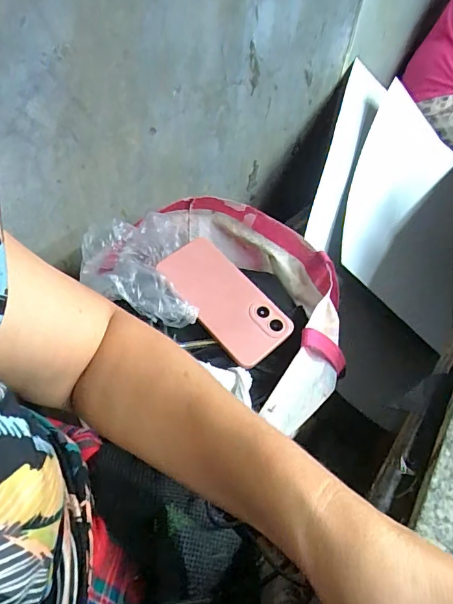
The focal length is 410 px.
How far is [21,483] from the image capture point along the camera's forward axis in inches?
8.00

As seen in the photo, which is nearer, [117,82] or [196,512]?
[196,512]

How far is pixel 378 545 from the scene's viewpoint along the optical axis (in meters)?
0.165

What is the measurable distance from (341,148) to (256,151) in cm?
23.9

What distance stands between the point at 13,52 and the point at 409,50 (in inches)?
41.83

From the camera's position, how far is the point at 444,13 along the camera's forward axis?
105.8 centimetres

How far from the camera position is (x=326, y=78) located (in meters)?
0.885

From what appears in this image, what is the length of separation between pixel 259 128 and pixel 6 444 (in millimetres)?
723

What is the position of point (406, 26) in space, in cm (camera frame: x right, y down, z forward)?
(44.3, -67.8, 101.1)

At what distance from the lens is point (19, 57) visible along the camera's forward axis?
0.421m

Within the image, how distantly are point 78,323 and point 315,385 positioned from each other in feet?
0.887

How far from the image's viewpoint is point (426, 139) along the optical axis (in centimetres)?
92.6

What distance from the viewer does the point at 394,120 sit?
0.855 metres

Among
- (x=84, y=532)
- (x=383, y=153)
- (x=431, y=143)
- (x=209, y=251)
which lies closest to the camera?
(x=84, y=532)

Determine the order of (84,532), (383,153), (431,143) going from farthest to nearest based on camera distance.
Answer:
(431,143), (383,153), (84,532)

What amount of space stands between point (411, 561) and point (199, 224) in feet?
1.570

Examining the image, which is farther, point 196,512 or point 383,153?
point 383,153

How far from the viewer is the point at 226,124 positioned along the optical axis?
2.312 ft

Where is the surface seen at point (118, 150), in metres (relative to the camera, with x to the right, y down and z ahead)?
(-0.151, -0.211, 0.574)

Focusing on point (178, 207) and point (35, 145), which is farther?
point (178, 207)

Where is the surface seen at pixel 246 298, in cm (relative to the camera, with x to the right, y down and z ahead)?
(2.3, -0.4, 46.9)

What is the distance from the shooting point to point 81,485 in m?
0.359

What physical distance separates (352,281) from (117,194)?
402 mm
